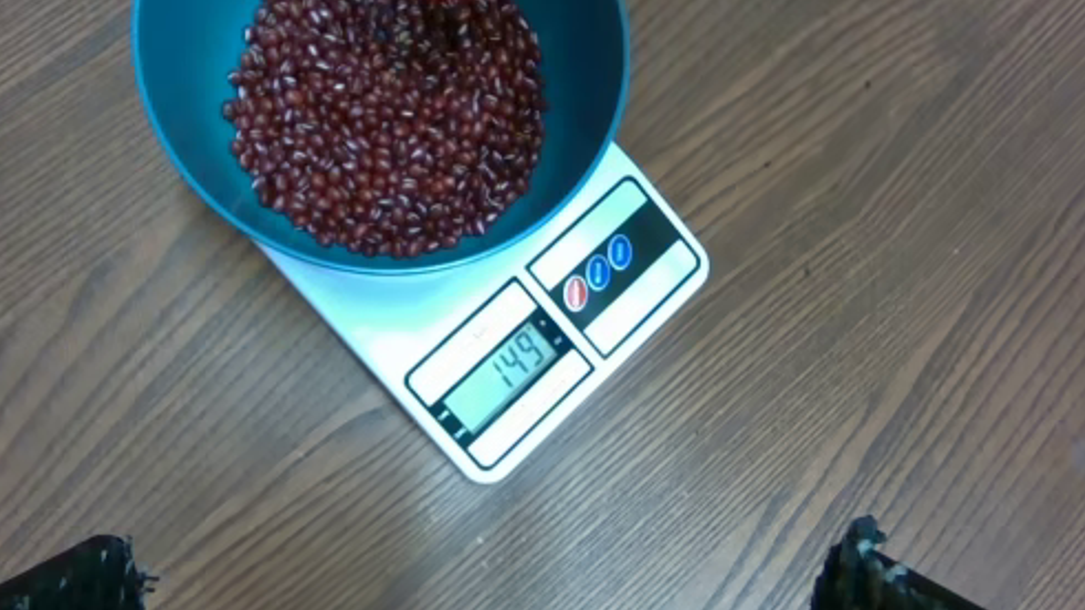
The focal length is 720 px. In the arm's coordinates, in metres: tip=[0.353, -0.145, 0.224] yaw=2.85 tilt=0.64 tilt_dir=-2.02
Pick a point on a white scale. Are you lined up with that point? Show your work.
White scale: at (496, 337)
Spot straight below the gripper: (427, 488)
Offset right in the picture ≈ 0.027 m
Offset up in the picture ≈ 0.066 m
Picture right, in the arm's axes = (cos(yaw), sin(yaw)) = (cos(2.85), sin(2.85)) = (-0.958, 0.287)
Picture up, in the arm's axes = (-sin(yaw), cos(yaw)) = (-0.287, -0.958)
Move = offset right × picture right + offset up × picture up = 0.027 × (-0.958, 0.287) + 0.066 × (-0.287, -0.958) = (-0.045, -0.055) m
Target = tip + move = (0.353, -0.145) + (-0.045, -0.055) = (0.308, -0.200) m
Distance to move = √((-0.045)² + (-0.055)²) = 0.071 m
Lined up (within 0.02 m)? 0.071 ≥ 0.02, so no
